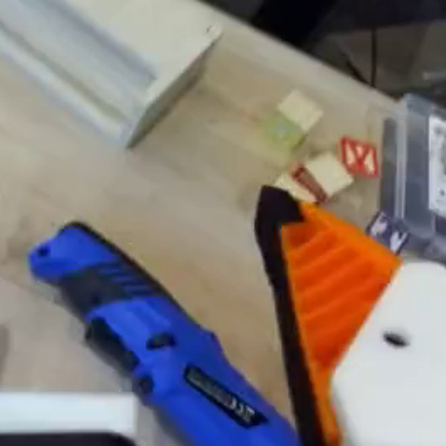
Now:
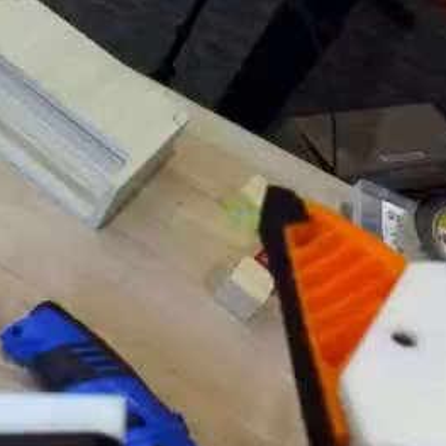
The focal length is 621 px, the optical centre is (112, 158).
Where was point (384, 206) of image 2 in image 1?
[431, 122]
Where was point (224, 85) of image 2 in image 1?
[259, 0]
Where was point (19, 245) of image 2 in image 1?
[45, 166]
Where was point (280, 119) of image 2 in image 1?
[317, 35]
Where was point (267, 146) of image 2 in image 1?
[303, 63]
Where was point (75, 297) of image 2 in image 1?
[104, 216]
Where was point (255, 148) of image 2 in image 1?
[291, 64]
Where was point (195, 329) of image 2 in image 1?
[228, 250]
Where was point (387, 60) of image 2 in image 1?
out of view
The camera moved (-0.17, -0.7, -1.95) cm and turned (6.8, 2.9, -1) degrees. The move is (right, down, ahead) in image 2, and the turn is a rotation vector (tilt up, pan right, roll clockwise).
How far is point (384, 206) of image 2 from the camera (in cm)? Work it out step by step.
Match in image 1: (431, 122)
Lens distortion: small
Without the rotation = (431, 122) rotated by (-6.8, -2.9, 1) degrees = (392, 201)
Disparity in x = 392 - 384 = 8 px, too small to triangulate
Depth by eye ≈ 53.2 cm
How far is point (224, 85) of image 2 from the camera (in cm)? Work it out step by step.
Match in image 1: (259, 0)
Lens distortion: small
Without the rotation = (259, 0) rotated by (-6.8, -2.9, 1) degrees = (225, 80)
Disparity in y = 80 - 85 = -5 px, too small to triangulate
Depth by eye ≈ 205.7 cm
